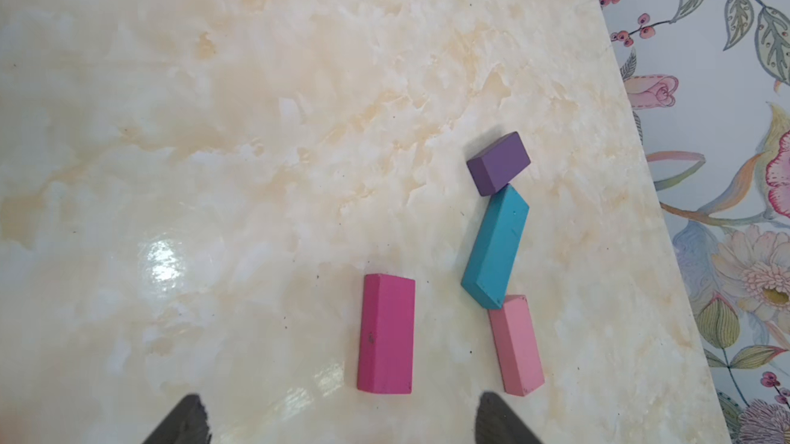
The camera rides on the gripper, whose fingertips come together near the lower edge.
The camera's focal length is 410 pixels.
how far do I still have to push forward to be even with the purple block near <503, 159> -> about 236 millimetres
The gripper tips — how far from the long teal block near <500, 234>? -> about 236 millimetres
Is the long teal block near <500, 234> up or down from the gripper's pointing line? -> down
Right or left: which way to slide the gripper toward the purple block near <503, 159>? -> right
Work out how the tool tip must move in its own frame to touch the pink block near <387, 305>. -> right: 25 millimetres / down: 72 millimetres / forward: 117 millimetres
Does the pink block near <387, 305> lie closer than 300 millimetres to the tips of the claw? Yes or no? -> yes
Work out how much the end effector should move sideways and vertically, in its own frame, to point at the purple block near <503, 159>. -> right: 127 millimetres / down: 37 millimetres
